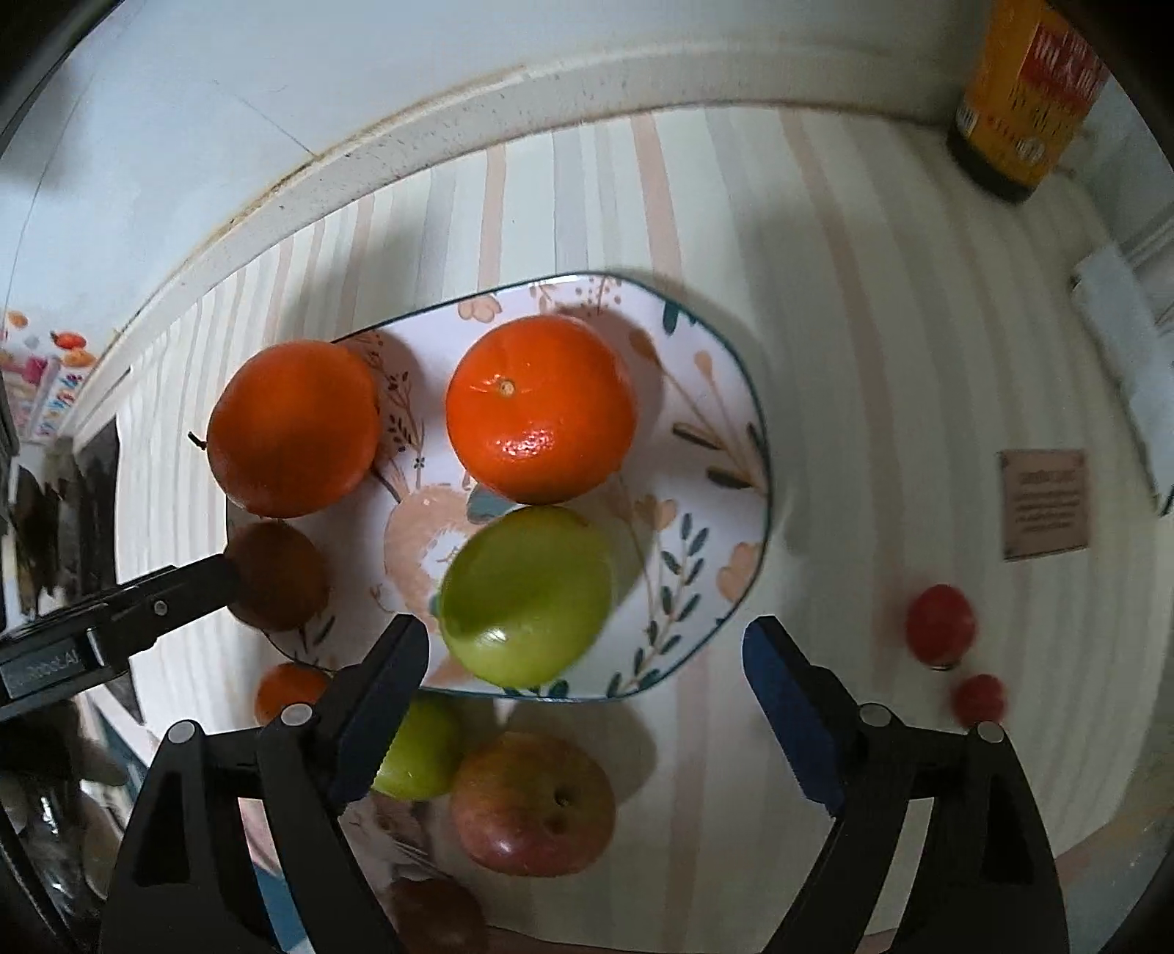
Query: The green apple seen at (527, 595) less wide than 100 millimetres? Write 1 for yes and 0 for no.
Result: 1
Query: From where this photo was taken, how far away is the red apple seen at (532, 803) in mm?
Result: Relative to the camera, the red apple seen at (532, 803) sits at a depth of 125 millimetres.
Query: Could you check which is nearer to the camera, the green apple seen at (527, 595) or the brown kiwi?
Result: Of the green apple seen at (527, 595) and the brown kiwi, the one in front from the camera's view is the green apple.
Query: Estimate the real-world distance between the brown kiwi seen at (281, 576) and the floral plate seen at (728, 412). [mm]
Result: A straight line from the brown kiwi to the floral plate would be 194 millimetres long.
